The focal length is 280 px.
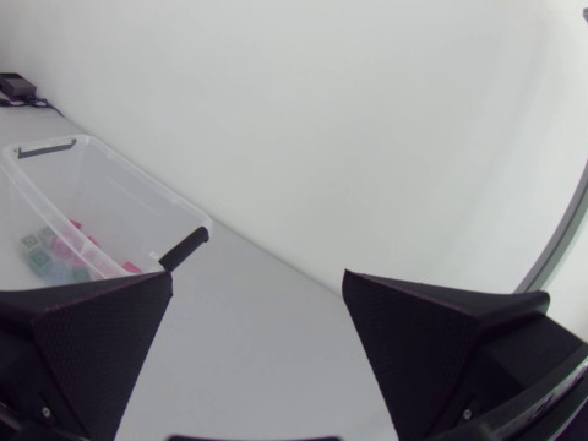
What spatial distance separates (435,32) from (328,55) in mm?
298

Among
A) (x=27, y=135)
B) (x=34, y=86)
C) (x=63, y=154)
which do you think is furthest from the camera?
(x=34, y=86)

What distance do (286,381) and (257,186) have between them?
47.1 centimetres

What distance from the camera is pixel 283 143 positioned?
2.179 feet

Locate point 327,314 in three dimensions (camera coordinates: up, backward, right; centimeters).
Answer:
(-23.3, -66.6, 8.7)

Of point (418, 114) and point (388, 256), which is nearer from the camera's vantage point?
point (418, 114)

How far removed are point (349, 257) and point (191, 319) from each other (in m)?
0.46

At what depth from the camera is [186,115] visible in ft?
2.17

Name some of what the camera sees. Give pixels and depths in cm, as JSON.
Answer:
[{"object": "container", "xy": [113, 165], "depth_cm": 36.6}]

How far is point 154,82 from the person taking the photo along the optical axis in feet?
2.08

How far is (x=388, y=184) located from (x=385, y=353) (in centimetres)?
64.5

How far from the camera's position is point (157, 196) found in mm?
374

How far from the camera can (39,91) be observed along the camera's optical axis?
2.149 ft

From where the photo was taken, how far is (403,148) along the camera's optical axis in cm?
63.6

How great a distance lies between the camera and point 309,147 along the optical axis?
661 millimetres

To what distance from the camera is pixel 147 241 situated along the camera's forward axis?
392 mm

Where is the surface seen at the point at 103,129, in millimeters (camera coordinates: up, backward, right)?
(287, -697, -596)

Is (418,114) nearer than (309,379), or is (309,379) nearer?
(309,379)
